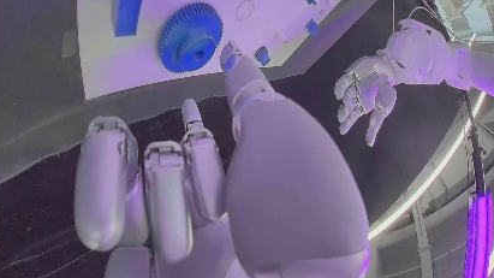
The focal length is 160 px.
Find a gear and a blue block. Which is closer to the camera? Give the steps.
Gear: pixel (190, 35), depth ≈ 11.8 cm
Blue block: pixel (128, 3), depth ≈ 5.8 cm
Comparison: 5.8 < 11.8
Closer: blue block
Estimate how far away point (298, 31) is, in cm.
28.9
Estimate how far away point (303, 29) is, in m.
0.295
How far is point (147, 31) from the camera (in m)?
0.105
